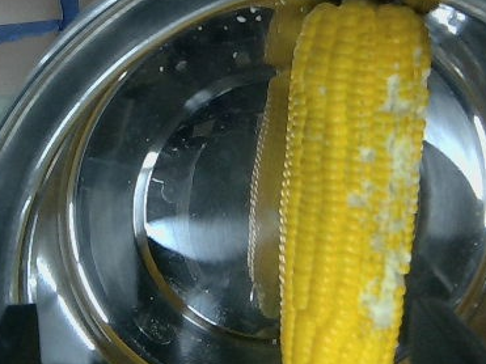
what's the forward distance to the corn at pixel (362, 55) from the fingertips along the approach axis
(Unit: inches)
Roughly 1.9in ahead of the tips.
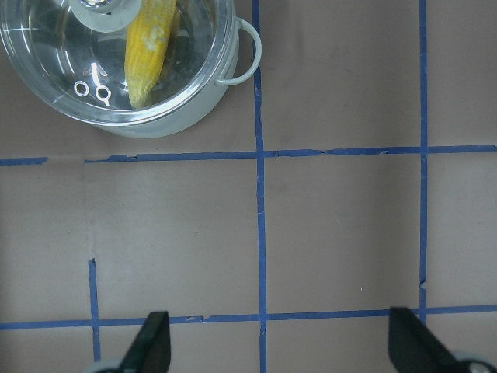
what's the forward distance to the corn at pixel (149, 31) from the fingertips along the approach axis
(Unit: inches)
Roughly 10.6in ahead of the tips.
